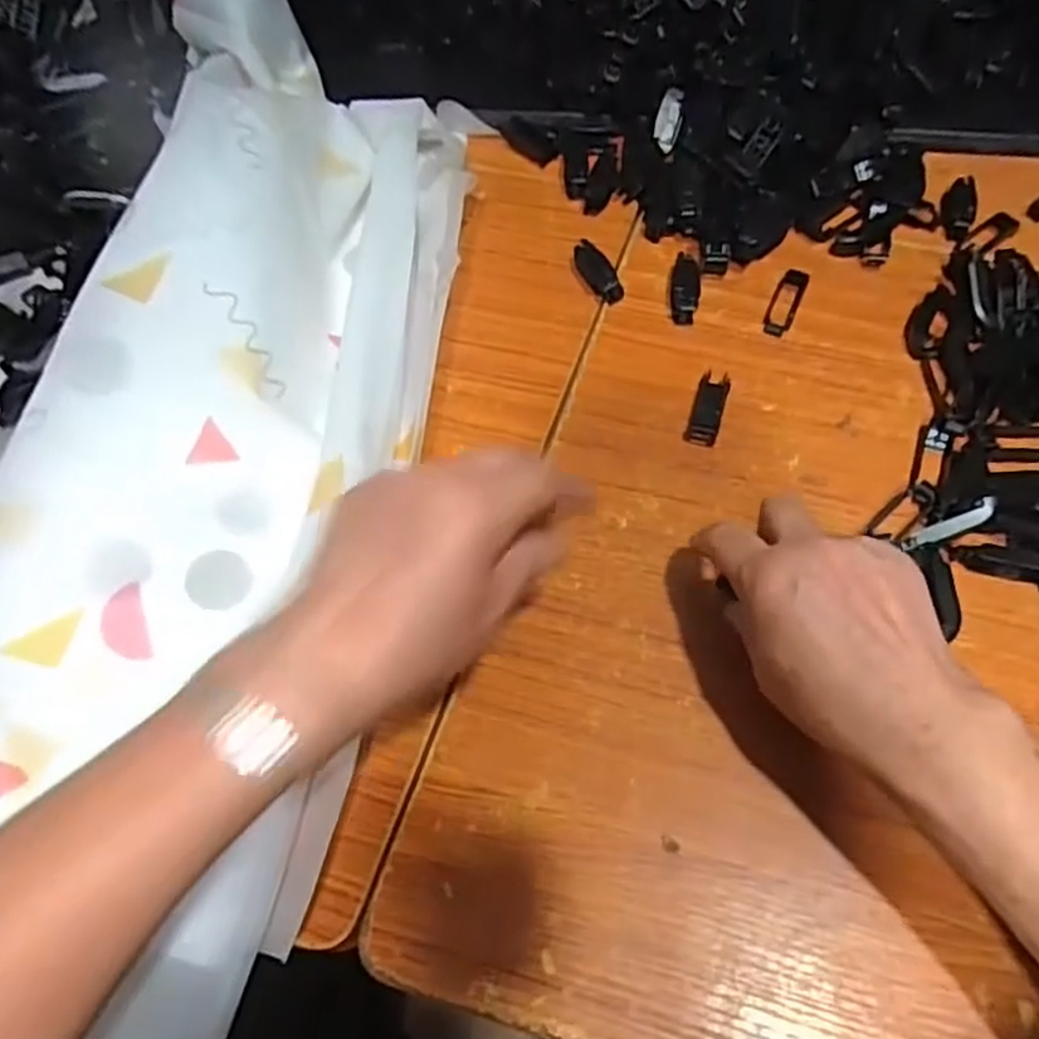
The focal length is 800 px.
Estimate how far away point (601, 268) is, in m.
0.52
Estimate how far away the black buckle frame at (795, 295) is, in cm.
51.8
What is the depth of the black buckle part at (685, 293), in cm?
51.7
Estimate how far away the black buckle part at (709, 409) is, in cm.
47.7
